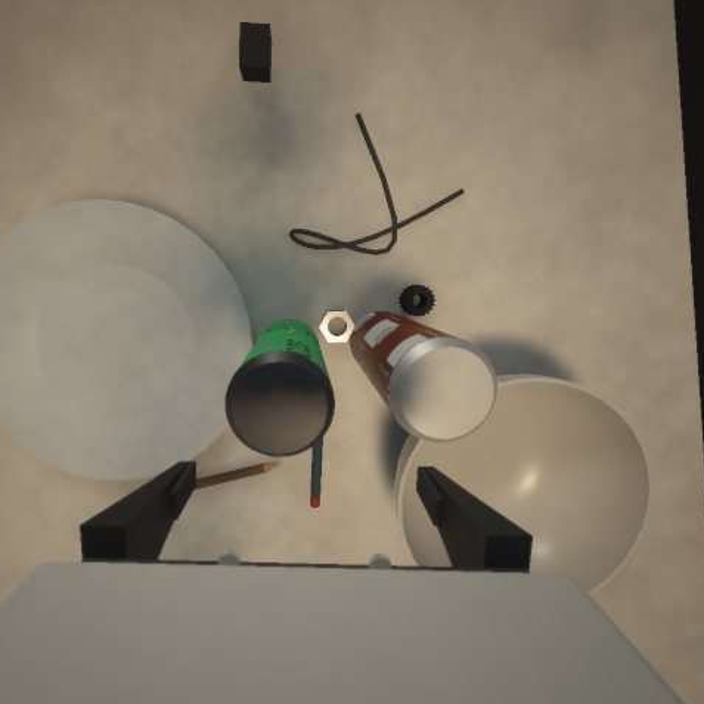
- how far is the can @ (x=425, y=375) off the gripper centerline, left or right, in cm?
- 5.6 centimetres right
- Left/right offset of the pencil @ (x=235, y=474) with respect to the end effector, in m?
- 0.064 metres left
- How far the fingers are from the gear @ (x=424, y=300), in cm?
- About 19.5 centimetres
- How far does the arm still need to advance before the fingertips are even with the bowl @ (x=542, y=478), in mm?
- About 162 millimetres
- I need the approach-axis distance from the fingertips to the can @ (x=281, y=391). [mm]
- About 33 millimetres
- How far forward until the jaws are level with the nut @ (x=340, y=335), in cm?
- About 15.6 centimetres
